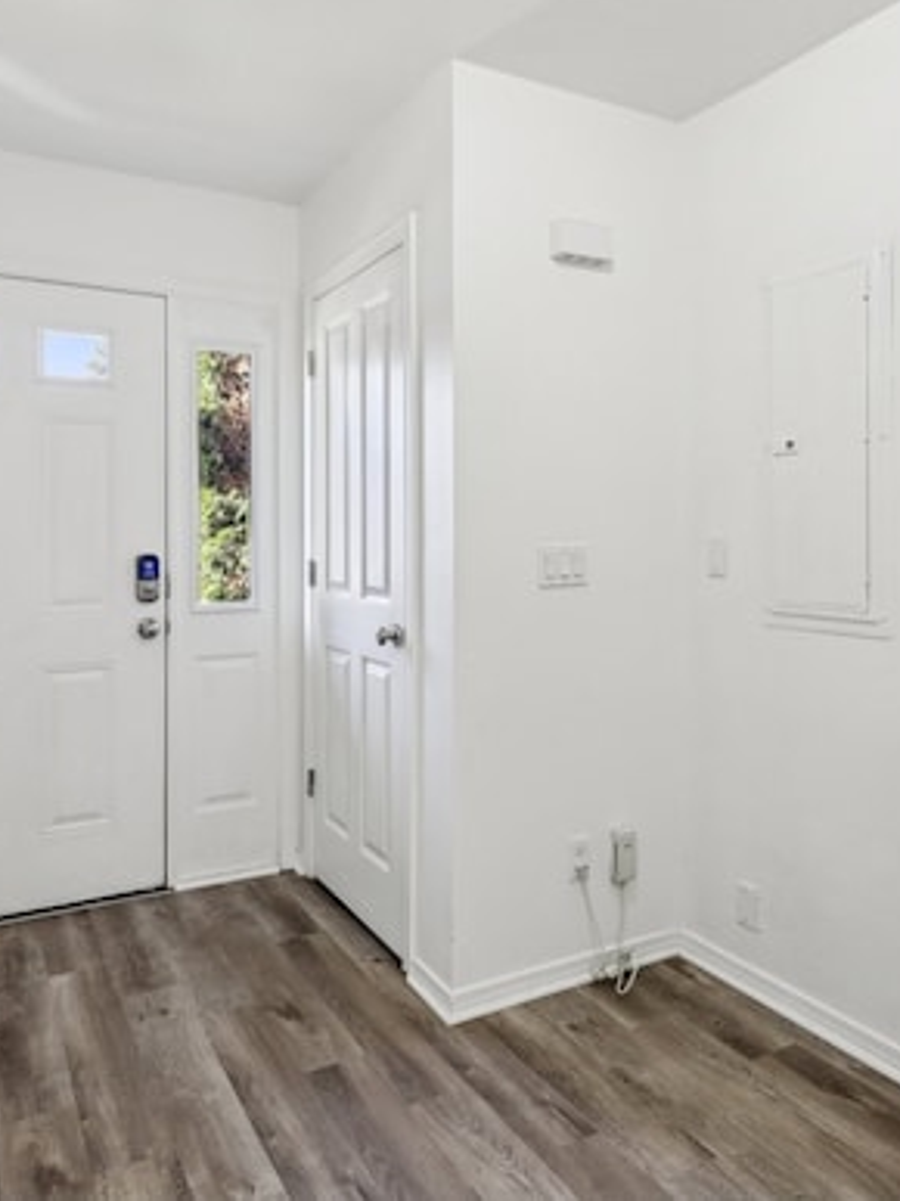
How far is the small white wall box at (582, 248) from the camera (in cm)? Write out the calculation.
Edges: (549, 246), (614, 246)
Real span ≈ 18.3 cm
Span in the image = 614 - 549 = 65 px
Focal length ≈ 960 px
Depth = focal length · real span / span in the image = 960 · 18.3 / 65 = 270.3 cm
